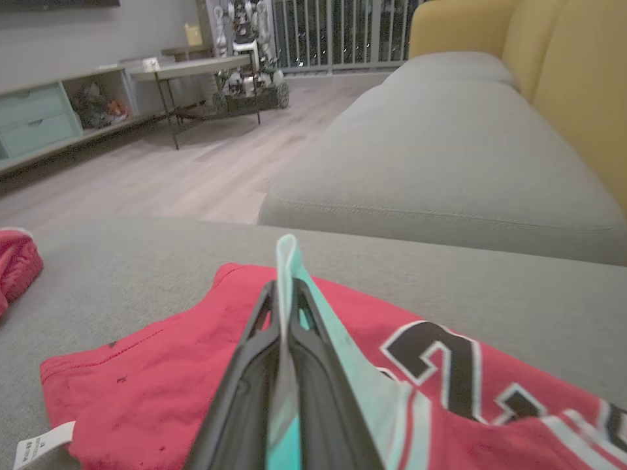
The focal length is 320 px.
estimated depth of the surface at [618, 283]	28.2cm
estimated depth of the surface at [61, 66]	206.7cm
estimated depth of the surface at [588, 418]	14.3cm
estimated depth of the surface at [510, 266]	30.6cm
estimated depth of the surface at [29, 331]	24.5cm
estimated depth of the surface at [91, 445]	15.5cm
